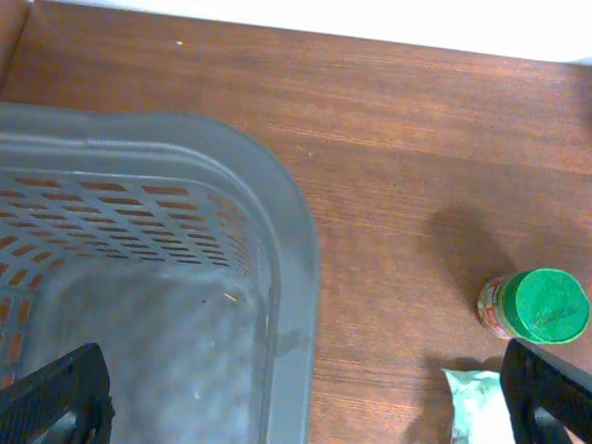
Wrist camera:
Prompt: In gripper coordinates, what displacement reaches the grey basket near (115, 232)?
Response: Left: 15.4 cm, then down: 7.5 cm, then forward: 21.2 cm.

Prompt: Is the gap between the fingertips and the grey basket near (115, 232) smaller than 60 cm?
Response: Yes.

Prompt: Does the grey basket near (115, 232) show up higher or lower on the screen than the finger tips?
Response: Higher.

